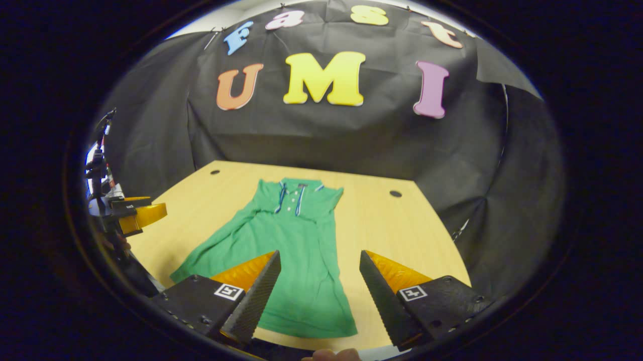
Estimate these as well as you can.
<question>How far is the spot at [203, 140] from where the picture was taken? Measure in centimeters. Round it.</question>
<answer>around 76 centimeters</answer>
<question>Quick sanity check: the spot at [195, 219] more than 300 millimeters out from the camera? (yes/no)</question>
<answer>yes</answer>
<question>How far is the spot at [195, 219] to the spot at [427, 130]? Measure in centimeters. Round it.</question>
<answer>around 98 centimeters</answer>
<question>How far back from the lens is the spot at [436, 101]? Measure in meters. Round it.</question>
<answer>around 0.47 meters</answer>
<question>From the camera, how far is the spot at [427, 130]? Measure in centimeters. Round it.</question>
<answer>around 56 centimeters</answer>
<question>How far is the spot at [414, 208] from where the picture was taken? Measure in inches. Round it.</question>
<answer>around 21 inches</answer>
